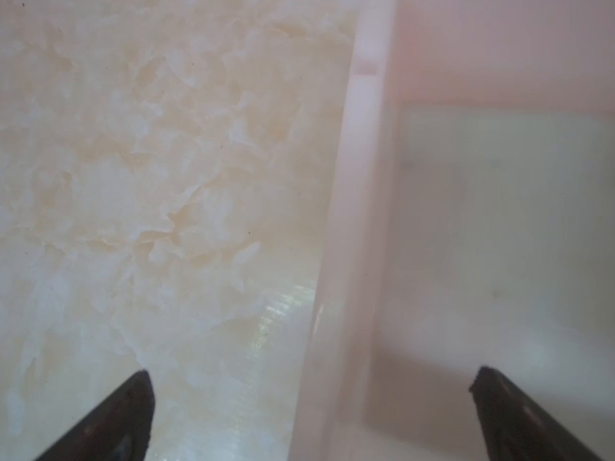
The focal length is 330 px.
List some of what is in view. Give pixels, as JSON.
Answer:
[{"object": "containers", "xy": [368, 222]}]

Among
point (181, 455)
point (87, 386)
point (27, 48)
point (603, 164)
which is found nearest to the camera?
point (603, 164)

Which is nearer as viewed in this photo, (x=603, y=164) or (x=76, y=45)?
(x=603, y=164)

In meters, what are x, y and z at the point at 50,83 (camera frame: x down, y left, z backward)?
(-0.101, 0.186, -0.237)

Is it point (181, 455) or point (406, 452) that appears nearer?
point (406, 452)

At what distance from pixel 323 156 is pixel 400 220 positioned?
51mm

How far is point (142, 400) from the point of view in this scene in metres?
0.094

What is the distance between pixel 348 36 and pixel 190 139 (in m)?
0.108

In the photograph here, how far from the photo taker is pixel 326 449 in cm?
9.0

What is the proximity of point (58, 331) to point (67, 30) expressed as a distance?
0.199 m

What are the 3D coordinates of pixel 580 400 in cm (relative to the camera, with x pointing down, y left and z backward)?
(6.3, -10.9, -13.7)

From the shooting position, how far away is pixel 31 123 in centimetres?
23.8

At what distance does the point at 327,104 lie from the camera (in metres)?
0.177

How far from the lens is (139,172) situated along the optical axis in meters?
0.207

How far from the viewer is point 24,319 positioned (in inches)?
8.67

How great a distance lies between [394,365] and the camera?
157mm

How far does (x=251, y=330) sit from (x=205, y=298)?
3.1cm

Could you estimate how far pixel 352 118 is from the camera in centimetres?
9.3
